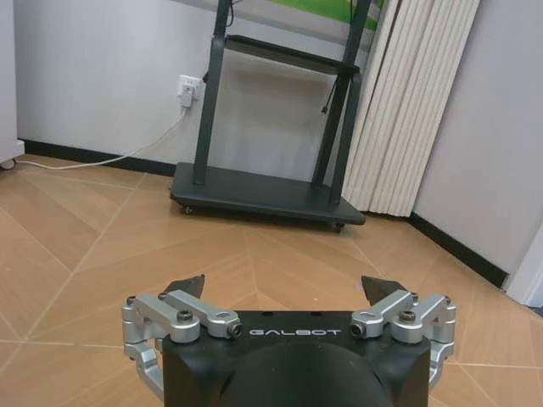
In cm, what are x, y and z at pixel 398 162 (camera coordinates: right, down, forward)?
(58.5, -19.1, 148.0)

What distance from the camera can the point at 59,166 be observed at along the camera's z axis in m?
1.323

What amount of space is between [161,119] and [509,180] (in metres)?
1.347

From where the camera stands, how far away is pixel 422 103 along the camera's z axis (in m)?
1.406

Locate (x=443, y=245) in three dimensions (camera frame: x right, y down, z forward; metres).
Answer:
(0.730, 0.168, 1.370)

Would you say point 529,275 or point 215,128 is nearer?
point 529,275

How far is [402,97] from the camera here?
1395mm

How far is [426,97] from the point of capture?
1402mm

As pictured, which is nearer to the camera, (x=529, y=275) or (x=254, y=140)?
(x=529, y=275)

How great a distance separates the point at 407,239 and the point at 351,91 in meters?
0.647

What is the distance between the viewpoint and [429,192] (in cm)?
149.8

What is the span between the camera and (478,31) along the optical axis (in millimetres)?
1336

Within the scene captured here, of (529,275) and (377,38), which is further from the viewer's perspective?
(377,38)

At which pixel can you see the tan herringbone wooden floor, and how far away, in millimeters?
(86, 246), 814 millimeters

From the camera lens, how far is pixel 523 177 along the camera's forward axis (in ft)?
3.571

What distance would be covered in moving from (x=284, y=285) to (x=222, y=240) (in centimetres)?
26.2

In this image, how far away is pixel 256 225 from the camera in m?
1.176

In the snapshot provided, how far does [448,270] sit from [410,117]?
0.659 m
